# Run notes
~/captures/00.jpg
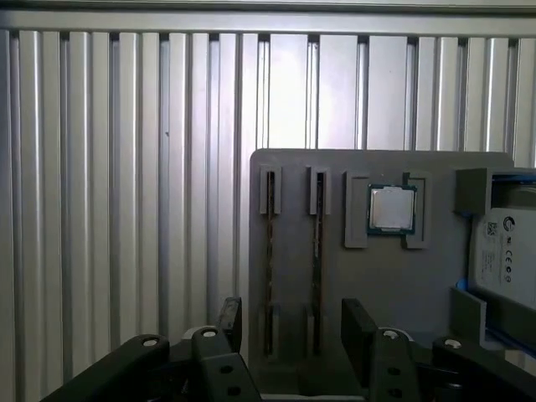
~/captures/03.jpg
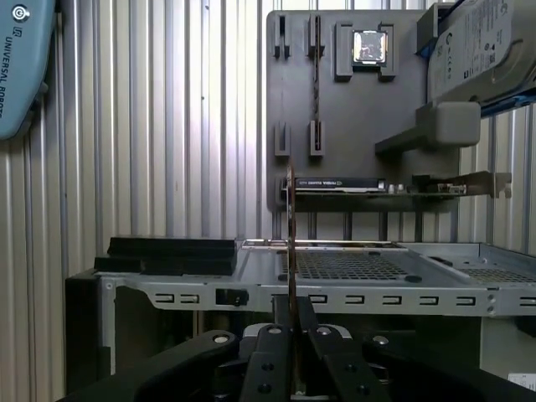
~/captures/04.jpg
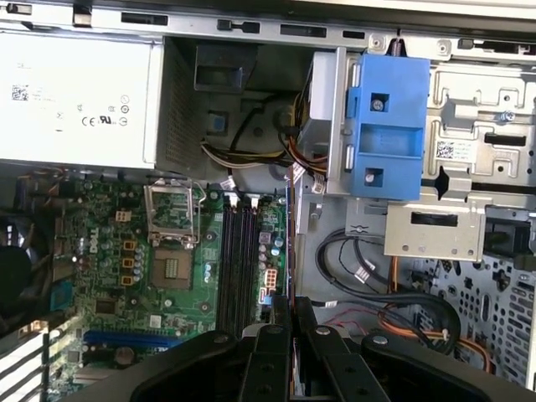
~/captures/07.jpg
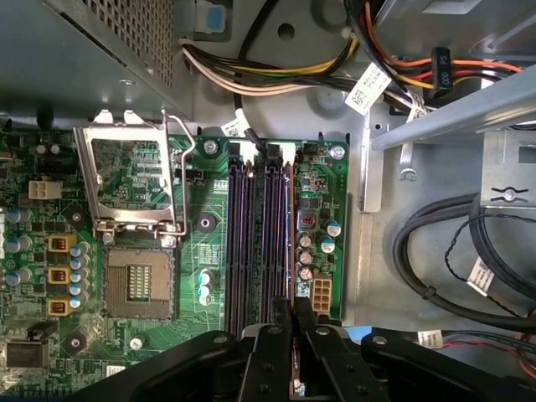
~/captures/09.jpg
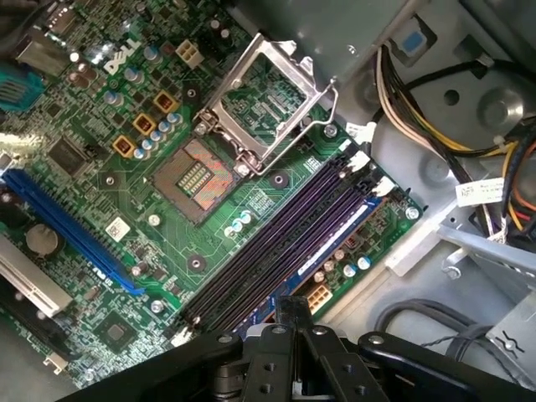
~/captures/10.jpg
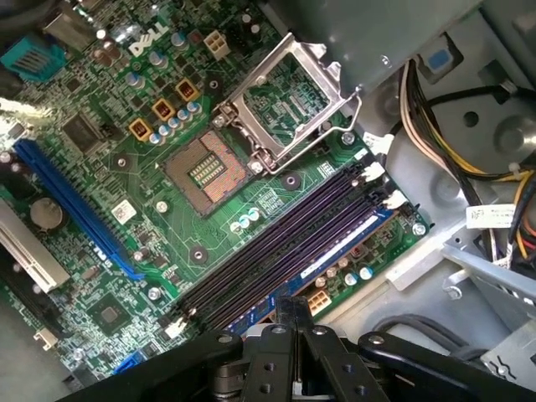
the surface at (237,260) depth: 20.6 centimetres
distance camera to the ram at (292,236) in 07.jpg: 18.0 centimetres
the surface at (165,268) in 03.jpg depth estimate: 21.3 centimetres
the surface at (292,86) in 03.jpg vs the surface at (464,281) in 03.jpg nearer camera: the surface at (464,281) in 03.jpg
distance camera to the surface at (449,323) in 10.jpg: 22.7 centimetres
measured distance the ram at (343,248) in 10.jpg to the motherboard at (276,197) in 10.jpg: 5.3 centimetres
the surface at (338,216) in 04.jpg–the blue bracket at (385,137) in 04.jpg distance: 17.1 centimetres
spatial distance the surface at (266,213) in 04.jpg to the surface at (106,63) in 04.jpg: 19.8 centimetres
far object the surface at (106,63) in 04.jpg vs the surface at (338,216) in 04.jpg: the surface at (338,216) in 04.jpg
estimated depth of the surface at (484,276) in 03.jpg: 27.2 centimetres
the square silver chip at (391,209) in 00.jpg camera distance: 24.4 centimetres
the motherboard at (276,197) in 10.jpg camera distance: 20.7 centimetres
